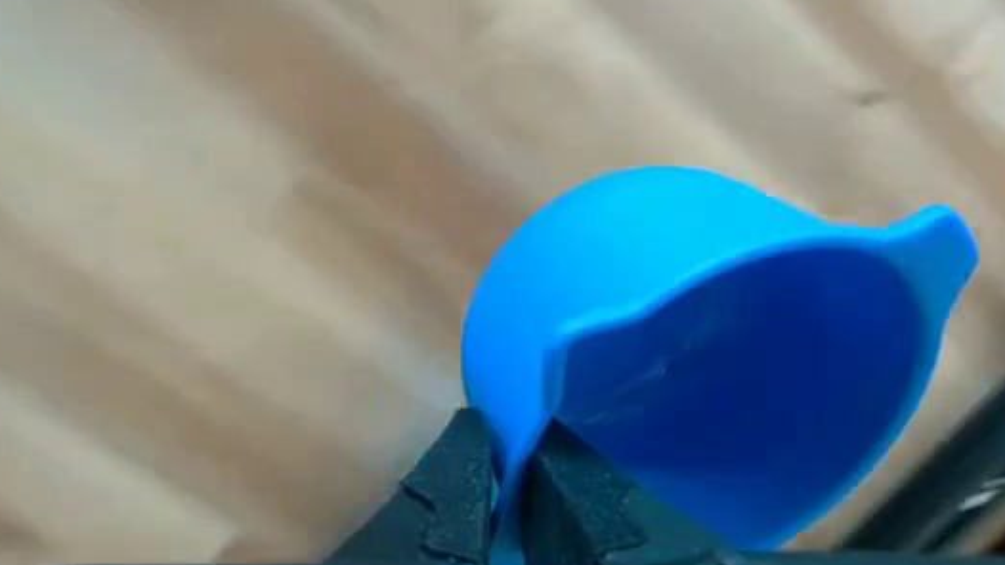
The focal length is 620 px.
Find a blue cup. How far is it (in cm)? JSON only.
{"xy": [700, 323], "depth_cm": 13.9}
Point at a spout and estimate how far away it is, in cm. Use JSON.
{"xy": [929, 247], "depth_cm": 8.8}
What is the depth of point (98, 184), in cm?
20.2
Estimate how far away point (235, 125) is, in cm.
19.9
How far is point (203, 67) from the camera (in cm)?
19.4
